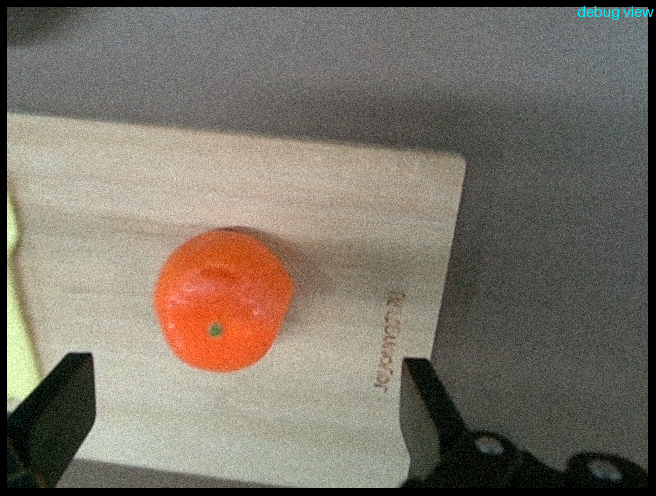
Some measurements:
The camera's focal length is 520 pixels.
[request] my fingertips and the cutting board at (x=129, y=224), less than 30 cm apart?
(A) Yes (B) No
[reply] (A)
